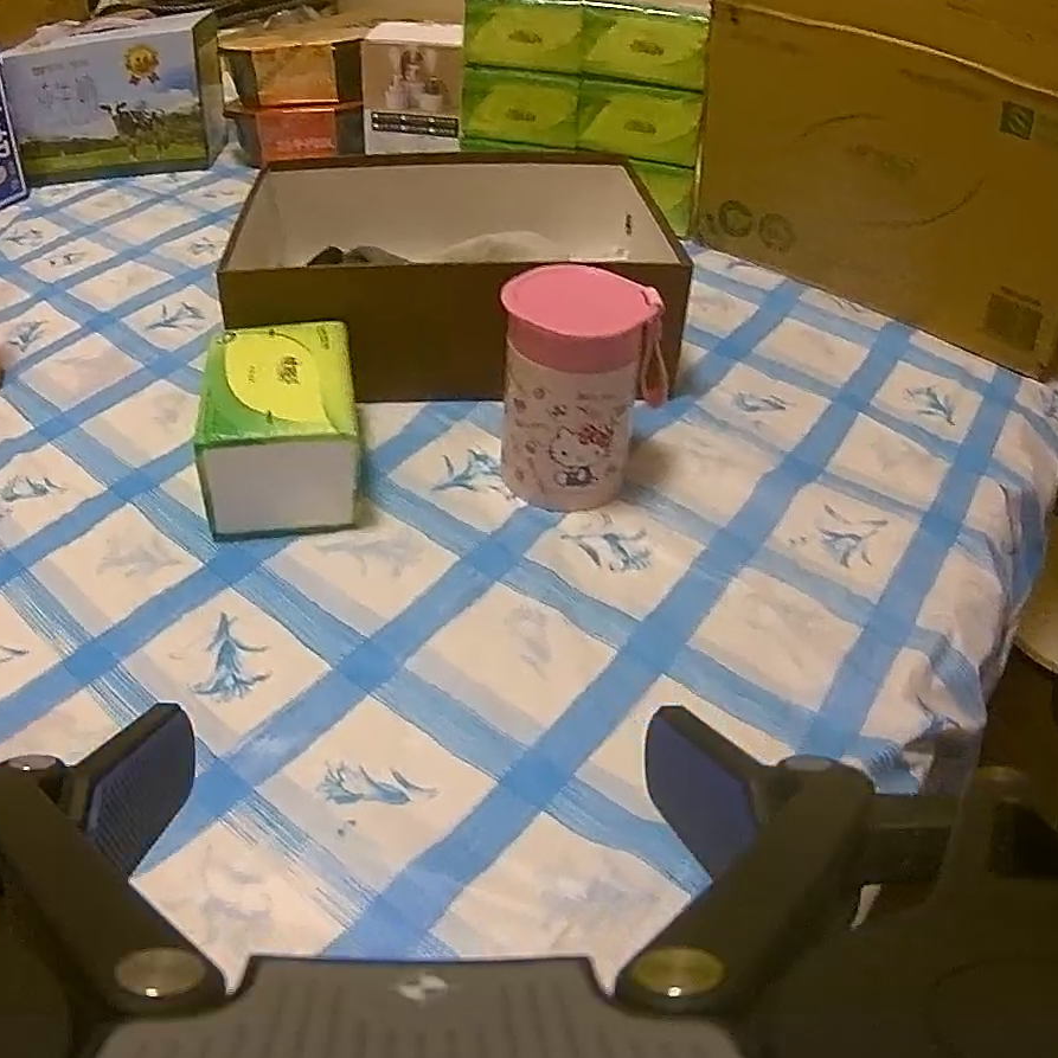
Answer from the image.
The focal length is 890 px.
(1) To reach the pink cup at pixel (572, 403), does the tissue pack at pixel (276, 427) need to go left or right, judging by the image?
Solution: Right.
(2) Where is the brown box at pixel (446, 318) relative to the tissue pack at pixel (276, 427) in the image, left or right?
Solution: Right.
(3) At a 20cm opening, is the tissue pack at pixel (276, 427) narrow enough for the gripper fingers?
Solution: Yep.
